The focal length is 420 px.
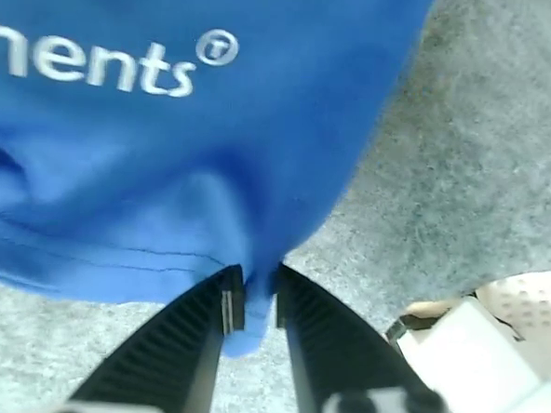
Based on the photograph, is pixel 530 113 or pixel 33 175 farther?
pixel 530 113

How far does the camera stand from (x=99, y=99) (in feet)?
0.418

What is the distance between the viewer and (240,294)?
120 mm

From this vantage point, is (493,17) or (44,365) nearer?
(493,17)

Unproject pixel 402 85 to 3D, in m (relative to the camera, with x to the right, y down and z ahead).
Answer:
(0.047, -0.045, 0.157)

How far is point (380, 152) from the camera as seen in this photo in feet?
0.554

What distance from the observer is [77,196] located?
0.138 meters

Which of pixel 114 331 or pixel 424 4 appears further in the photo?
pixel 114 331

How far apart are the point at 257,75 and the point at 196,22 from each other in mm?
24

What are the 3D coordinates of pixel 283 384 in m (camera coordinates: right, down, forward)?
(0.004, 0.097, 0.229)

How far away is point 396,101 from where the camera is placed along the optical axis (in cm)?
16.0

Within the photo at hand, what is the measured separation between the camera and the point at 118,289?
0.156m

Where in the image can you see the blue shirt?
[158,159]

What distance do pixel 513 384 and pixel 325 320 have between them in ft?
0.334

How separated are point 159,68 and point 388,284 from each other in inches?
5.64

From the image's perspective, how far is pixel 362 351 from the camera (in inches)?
3.65

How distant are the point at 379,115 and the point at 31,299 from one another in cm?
15.8

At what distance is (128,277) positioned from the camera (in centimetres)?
15.5
